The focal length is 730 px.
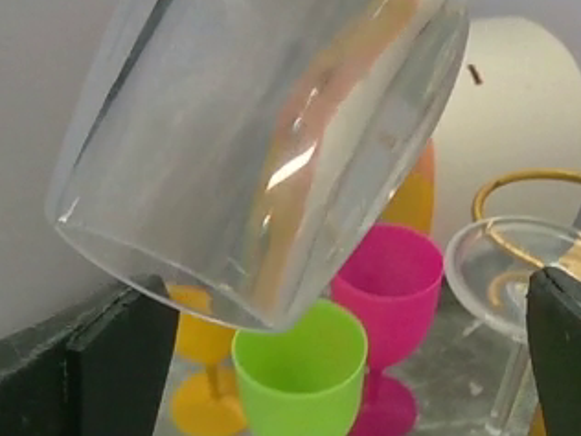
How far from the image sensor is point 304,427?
17.38 inches

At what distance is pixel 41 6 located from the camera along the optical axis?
0.593 m

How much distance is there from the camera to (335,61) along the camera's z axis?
0.135 m

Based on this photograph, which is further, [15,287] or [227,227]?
[15,287]

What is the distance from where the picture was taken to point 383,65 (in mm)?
136

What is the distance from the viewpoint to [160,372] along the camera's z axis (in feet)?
0.471

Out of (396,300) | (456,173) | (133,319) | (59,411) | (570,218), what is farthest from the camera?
(570,218)

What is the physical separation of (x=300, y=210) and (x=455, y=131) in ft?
1.500

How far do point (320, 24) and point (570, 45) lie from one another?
65.8 cm

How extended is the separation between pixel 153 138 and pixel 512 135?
19.82 inches

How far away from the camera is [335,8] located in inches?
5.26

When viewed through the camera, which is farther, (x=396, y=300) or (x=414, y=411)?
(x=414, y=411)

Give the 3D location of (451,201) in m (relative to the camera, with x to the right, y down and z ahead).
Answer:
(0.134, -0.014, 0.592)

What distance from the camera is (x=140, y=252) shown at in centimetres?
13.9

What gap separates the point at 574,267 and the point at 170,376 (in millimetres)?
467

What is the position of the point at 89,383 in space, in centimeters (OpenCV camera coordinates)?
(-2.8, 2.3, 10.6)

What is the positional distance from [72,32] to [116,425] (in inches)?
21.99

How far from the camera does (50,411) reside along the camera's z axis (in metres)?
0.094

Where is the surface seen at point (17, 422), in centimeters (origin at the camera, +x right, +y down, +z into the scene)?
(-3.0, 2.3, 8.6)

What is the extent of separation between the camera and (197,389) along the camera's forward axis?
0.632m

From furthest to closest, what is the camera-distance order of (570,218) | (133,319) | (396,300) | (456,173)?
1. (570,218)
2. (456,173)
3. (396,300)
4. (133,319)

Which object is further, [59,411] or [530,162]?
[530,162]

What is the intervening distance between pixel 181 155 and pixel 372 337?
1.303 feet
